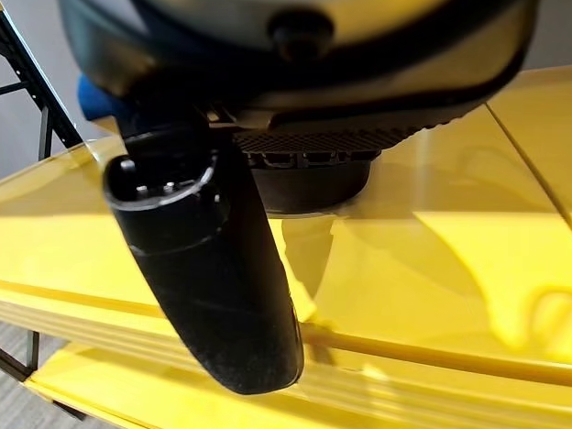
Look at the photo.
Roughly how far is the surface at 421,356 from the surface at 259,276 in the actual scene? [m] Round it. 0.09 meters
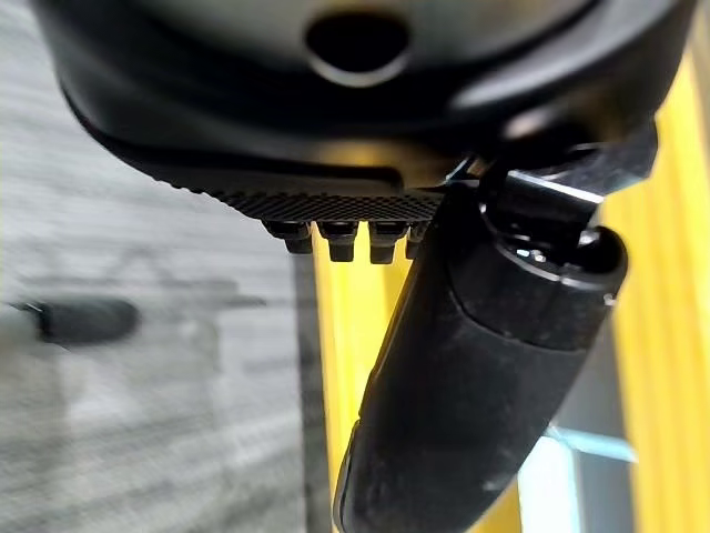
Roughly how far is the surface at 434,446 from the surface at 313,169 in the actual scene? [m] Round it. 0.06 meters
